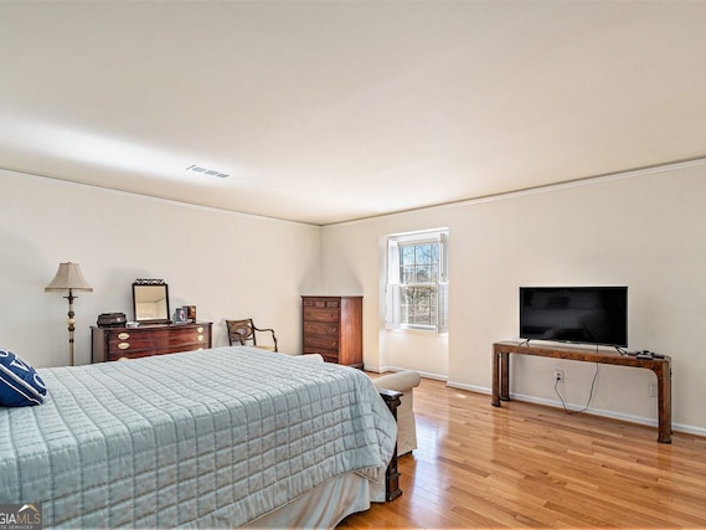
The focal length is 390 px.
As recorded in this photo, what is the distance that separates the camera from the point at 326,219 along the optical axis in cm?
636

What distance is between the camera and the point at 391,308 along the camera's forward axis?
6125mm

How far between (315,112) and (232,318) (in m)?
3.84

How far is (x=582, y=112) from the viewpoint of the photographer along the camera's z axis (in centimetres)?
252

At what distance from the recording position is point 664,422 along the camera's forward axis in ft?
10.7

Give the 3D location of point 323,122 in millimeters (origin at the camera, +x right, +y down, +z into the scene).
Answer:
(-204, -987, 2722)

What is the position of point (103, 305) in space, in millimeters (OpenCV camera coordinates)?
(-2798, 459, 4475)

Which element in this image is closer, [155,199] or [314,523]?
[314,523]

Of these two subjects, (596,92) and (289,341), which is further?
(289,341)

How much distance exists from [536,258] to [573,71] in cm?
272

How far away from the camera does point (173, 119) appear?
269 centimetres

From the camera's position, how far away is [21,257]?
3945 mm

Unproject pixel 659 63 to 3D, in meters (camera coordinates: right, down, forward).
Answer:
(1.57, -1.03, 1.98)

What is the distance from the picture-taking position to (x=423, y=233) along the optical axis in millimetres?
5752

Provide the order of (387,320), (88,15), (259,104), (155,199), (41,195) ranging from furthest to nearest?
(387,320)
(155,199)
(41,195)
(259,104)
(88,15)

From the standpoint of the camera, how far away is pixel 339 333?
590 cm

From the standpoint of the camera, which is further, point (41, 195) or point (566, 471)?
point (41, 195)

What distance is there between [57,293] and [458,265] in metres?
4.58

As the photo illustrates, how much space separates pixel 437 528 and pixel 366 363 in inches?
164

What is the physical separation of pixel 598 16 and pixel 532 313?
312 cm

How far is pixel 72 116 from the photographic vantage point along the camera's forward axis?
2634 mm

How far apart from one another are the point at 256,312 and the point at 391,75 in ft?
14.7

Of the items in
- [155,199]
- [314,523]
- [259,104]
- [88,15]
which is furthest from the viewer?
[155,199]
